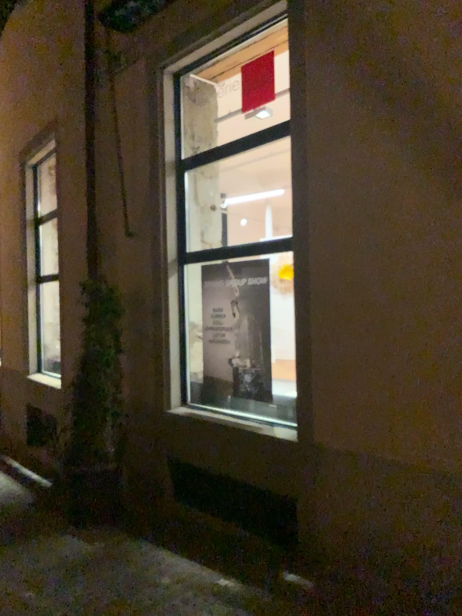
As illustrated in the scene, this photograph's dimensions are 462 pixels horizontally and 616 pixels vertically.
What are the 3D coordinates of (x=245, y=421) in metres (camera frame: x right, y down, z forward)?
(0.12, 0.93, 4.00)

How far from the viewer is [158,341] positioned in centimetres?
478

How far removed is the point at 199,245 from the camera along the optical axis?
4.75 metres

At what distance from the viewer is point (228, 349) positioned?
170 inches

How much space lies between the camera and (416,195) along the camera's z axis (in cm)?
283

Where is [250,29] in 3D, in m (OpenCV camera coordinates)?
(0.15, -2.01, 3.82)

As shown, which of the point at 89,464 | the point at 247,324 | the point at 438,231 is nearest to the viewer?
the point at 438,231

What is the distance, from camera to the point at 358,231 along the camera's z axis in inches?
123

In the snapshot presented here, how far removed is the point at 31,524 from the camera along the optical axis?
14.2 ft

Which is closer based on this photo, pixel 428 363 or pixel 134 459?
pixel 428 363

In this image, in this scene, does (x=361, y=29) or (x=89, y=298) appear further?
(x=89, y=298)

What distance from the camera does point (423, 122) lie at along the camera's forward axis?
110 inches

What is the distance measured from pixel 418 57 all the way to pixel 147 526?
3871 millimetres

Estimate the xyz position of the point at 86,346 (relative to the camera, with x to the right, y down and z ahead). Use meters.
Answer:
(-1.28, 0.41, 4.63)

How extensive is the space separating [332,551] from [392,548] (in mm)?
444

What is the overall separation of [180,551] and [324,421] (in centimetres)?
150

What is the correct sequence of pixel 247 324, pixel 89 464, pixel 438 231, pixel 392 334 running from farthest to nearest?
pixel 89 464 > pixel 247 324 > pixel 392 334 > pixel 438 231

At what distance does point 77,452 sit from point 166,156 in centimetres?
277

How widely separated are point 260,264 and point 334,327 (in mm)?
1053

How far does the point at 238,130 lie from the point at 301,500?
2.91 m

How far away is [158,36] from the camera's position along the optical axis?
15.5 ft

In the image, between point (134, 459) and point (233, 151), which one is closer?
point (233, 151)

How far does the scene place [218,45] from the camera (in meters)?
4.13
